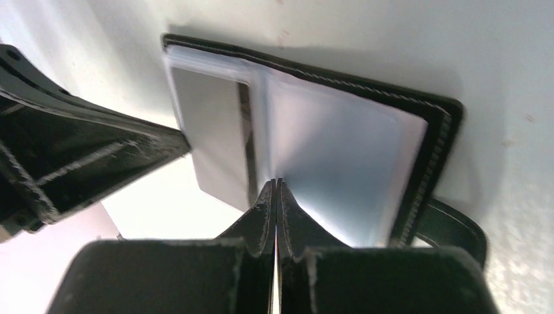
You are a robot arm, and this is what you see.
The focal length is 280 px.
Q1. For this image, determine the depth of the point at (392,87).
A1. around 9.6 centimetres

Q2. Between the point at (413,233) and the point at (481,33), which is further from where the shot was taken?
A2. the point at (413,233)

Q3. Tell which is farther away: the point at (345,101) or the point at (510,27).
A3. the point at (345,101)

Q4. Estimate the camera's range to the point at (336,54).
A4. around 10.5 centimetres

Q5. i need the depth for the point at (50,241)
A5. around 59.9 centimetres

